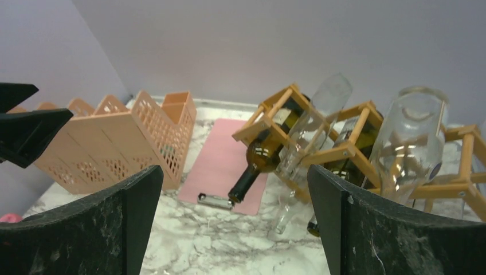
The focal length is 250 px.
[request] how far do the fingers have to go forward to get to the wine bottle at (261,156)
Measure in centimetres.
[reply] Roughly 20.7 cm
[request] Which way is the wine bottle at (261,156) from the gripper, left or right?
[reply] Right
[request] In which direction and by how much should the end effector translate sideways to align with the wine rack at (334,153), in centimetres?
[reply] 15.5 cm right
